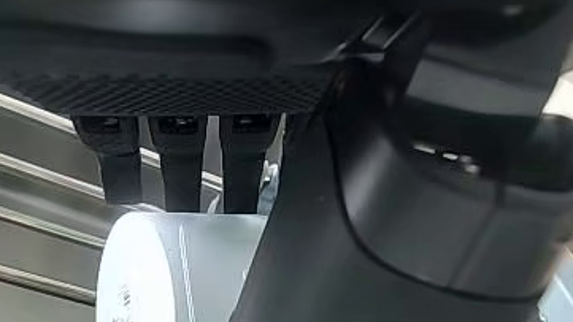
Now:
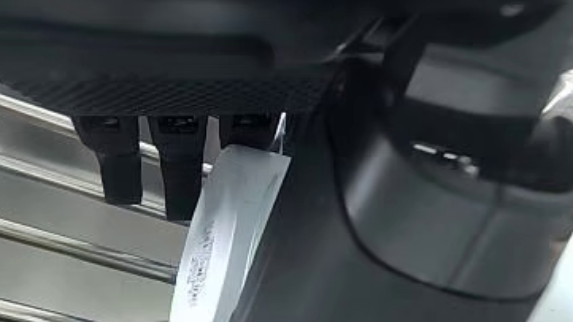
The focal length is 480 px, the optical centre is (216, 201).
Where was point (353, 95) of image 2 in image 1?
on the gripper
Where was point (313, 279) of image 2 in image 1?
on the gripper
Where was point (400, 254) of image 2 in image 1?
on the gripper
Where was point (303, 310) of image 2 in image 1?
on the gripper
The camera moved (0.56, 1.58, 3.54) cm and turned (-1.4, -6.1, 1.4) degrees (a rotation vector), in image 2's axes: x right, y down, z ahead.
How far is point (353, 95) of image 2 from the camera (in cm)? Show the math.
In image 1: it moves with the camera, so can't triangulate
Estimated depth ≈ 6.2 cm
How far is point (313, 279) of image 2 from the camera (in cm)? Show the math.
In image 1: it moves with the camera, so can't triangulate
Estimated depth ≈ 6.2 cm
